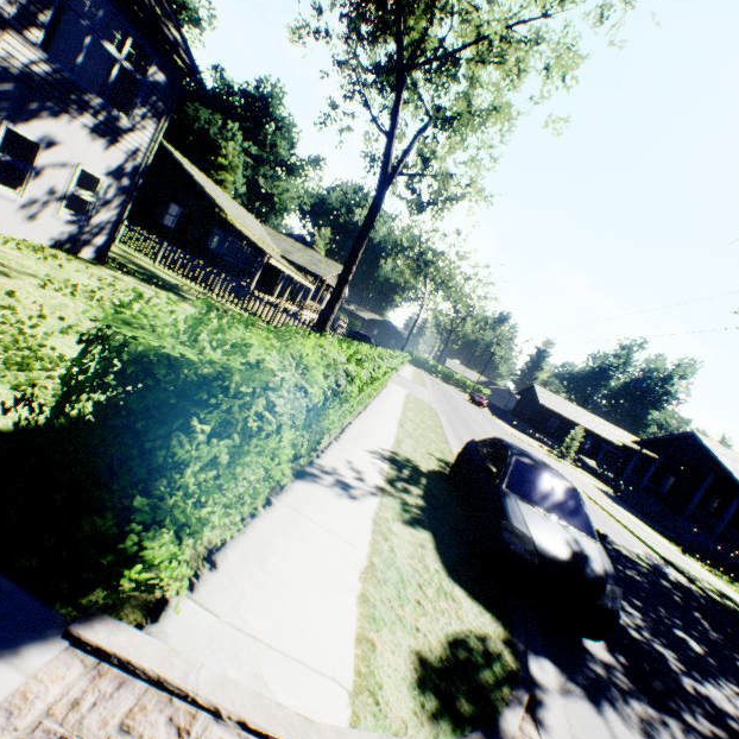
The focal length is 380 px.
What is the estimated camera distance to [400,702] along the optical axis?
2632 millimetres

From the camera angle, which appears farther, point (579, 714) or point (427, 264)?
point (427, 264)

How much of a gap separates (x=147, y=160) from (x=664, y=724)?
17.2m

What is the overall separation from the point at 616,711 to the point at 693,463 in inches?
1158

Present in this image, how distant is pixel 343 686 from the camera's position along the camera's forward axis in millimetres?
2532

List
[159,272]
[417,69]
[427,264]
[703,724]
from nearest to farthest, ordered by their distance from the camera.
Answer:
[703,724] → [417,69] → [159,272] → [427,264]

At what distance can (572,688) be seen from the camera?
3909 mm

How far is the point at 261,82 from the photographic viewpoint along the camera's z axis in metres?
59.4

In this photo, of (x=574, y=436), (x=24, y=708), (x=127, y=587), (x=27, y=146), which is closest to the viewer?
(x=24, y=708)

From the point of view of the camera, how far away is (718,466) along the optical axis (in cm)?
2399

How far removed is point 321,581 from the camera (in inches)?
133

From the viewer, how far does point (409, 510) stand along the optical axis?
5932 millimetres

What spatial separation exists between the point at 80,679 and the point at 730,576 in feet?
82.0

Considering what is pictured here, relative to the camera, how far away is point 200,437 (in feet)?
6.70

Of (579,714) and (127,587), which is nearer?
(127,587)

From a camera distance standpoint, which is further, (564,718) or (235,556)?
(564,718)

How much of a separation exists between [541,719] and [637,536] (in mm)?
15921

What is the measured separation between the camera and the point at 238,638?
248 centimetres

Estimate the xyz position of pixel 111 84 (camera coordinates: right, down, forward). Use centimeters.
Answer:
(-713, -784, 1051)

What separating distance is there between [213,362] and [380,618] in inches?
108

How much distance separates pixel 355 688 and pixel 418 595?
151 cm

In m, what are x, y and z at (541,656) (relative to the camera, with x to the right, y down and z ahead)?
(1.89, 3.16, 4.17)

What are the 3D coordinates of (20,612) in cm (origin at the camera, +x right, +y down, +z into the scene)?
(-191, 134, 206)
